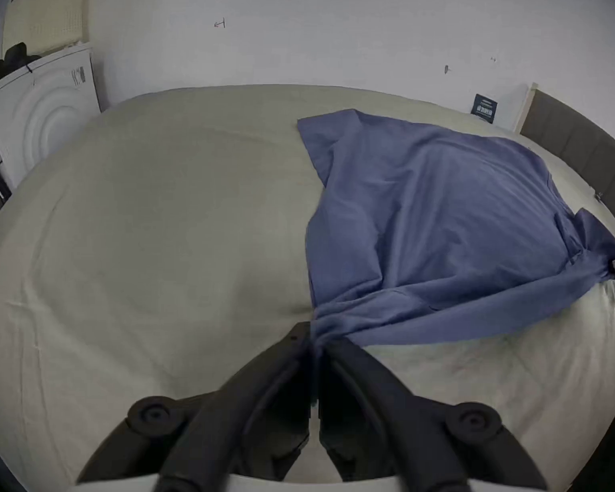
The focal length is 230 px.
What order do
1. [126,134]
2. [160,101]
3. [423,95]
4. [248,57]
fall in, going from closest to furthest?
[126,134] < [160,101] < [248,57] < [423,95]

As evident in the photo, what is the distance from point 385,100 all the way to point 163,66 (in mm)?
914

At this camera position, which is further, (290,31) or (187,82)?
(187,82)

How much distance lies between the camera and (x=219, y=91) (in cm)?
62.5

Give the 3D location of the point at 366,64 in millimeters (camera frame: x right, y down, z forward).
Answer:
(233, -727, 696)

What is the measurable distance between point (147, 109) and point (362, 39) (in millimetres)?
812

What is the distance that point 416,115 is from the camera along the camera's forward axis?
525 millimetres

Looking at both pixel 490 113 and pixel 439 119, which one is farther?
pixel 490 113

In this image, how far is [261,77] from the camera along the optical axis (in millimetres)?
729

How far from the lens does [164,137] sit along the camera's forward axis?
335 millimetres

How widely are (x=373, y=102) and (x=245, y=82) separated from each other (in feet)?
1.747

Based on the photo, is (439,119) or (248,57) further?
(248,57)

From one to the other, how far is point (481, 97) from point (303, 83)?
0.908m

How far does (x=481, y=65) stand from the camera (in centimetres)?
61.8

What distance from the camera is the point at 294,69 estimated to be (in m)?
0.712

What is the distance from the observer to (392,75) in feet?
2.383

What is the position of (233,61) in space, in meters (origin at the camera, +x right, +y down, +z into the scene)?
(-0.301, -0.717, 0.666)

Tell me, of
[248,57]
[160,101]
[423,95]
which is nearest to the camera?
[160,101]

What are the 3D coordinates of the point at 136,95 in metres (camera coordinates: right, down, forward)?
(-0.798, -0.667, 0.687)

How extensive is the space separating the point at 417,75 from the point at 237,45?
76.4 cm

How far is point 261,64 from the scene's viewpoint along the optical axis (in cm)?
68.8

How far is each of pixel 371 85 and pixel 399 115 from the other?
427 mm

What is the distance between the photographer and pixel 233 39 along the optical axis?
593mm
